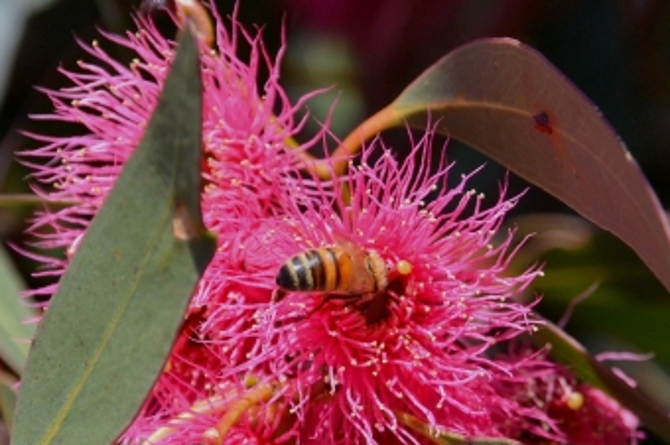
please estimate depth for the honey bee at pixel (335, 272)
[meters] About 0.199 m.
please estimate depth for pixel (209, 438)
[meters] About 0.206 m.
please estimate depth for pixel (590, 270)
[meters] About 0.281 m.
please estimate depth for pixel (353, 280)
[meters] About 0.202 m.
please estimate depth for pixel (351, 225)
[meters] About 0.213 m.
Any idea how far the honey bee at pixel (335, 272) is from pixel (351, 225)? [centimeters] Around 1.6 cm.
